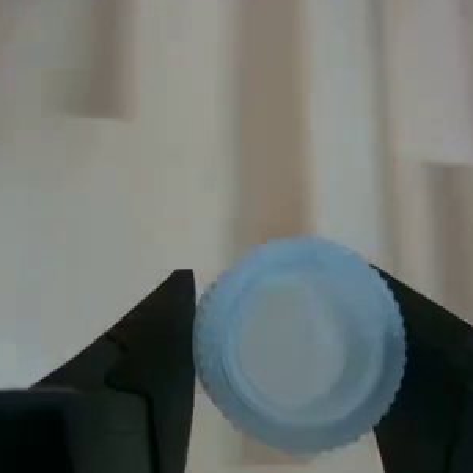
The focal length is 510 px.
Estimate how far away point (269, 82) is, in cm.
25.2
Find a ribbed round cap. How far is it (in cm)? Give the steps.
Location: (299, 341)
Opposite edges: (238, 261), (366, 431)
Size in the image = √((366 − 238)² + (431 − 261)²) = 213 px
Actual size ≈ 3.0 cm
Depth = focal length × actual size ÷ size in the image = 510 × 3.0 ÷ 213 = 7.2 cm
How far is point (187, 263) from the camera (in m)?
0.22
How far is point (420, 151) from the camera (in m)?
0.25
